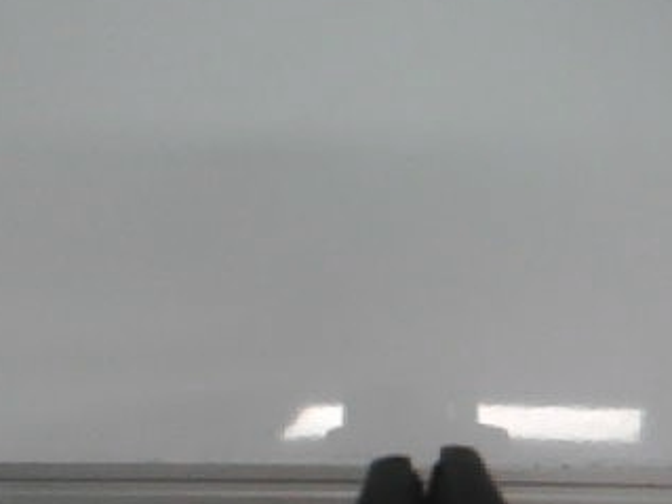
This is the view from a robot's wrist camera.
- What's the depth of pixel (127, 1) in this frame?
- 19.0 centimetres
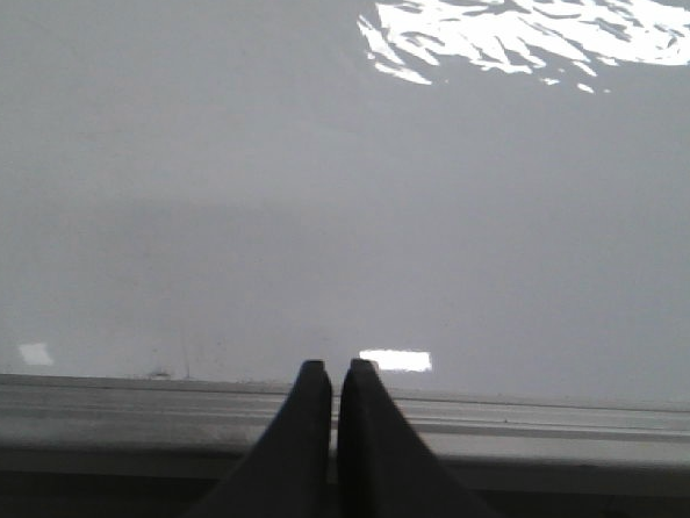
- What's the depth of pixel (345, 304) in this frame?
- 17.6 centimetres
